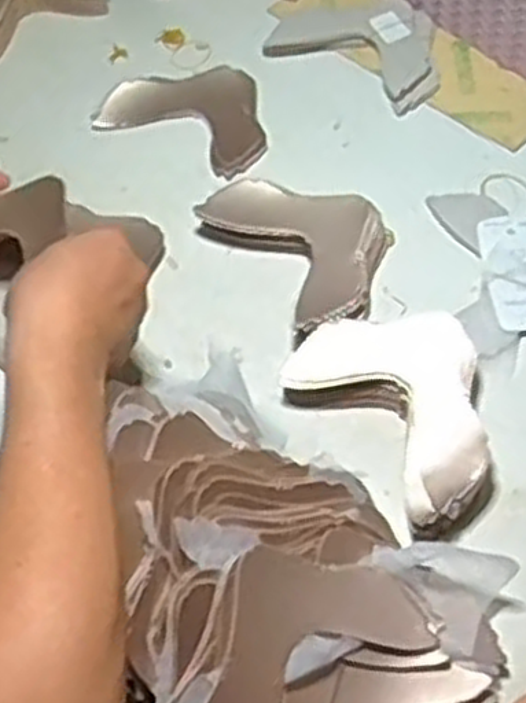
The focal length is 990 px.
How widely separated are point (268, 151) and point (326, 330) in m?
0.24

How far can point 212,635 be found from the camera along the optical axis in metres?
0.56

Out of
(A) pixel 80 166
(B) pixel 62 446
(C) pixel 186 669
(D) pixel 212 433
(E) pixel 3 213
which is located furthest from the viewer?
(A) pixel 80 166

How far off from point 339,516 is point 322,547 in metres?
0.03

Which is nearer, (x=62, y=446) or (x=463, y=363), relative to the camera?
(x=62, y=446)

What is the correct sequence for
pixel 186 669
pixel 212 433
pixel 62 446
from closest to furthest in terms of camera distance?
1. pixel 62 446
2. pixel 186 669
3. pixel 212 433

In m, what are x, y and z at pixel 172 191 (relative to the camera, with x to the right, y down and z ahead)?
(-0.077, -0.136, 0.831)

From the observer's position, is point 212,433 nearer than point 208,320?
Yes

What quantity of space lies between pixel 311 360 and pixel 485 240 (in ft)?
0.60

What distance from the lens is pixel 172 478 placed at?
1.975 feet

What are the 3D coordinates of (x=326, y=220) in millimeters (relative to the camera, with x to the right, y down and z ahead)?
(49, -103, 767)

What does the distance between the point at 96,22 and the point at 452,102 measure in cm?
36.9

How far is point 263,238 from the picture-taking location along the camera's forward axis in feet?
2.53

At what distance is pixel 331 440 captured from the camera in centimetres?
70.4

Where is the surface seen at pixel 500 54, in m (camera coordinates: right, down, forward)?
(0.218, -0.272, 0.881)

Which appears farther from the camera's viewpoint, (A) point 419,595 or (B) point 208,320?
(B) point 208,320

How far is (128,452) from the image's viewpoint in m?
0.61

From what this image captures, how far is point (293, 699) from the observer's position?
0.57 meters

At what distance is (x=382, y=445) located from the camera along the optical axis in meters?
0.70

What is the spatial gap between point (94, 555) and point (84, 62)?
0.61m

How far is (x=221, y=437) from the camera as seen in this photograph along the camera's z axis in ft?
2.12

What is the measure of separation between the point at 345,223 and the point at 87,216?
0.704ft

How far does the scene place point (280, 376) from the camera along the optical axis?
70.2 cm
